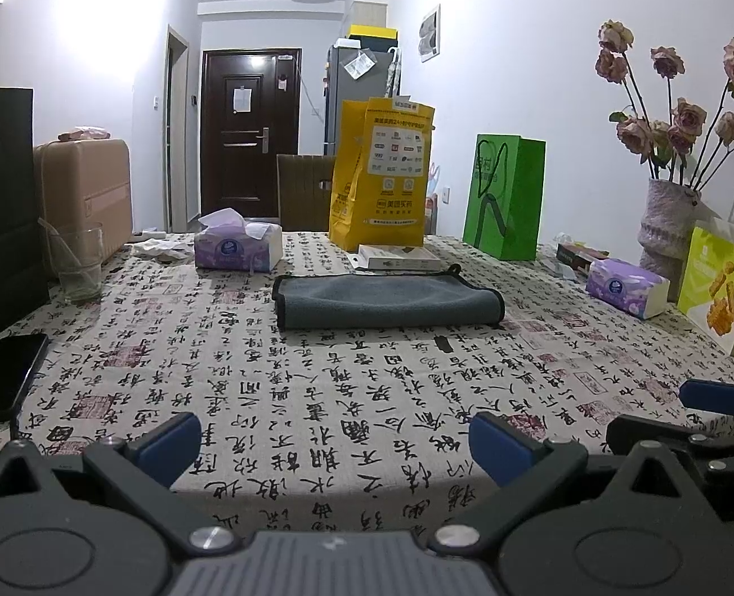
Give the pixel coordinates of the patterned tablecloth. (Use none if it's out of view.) (316, 388)
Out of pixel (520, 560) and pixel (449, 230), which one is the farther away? pixel (449, 230)
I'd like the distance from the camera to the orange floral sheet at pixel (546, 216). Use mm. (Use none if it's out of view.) none
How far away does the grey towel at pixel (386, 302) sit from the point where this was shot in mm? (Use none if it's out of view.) 546
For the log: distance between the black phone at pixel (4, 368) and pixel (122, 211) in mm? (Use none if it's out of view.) 511
